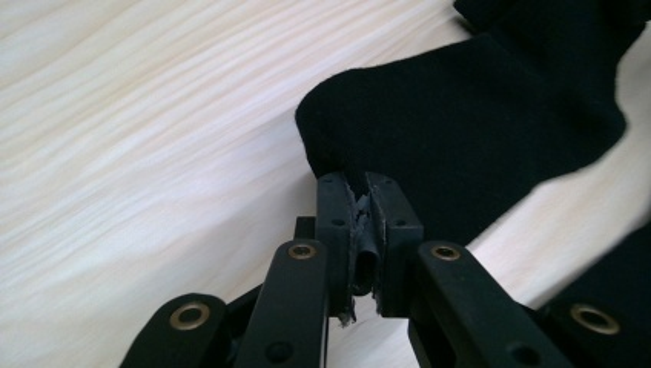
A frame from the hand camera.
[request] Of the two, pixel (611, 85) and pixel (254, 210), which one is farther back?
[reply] Pixel (611, 85)
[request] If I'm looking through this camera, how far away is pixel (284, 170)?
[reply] Roughly 147 mm
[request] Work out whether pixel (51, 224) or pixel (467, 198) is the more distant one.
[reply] Pixel (467, 198)
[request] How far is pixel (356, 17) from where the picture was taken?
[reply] Roughly 185 mm
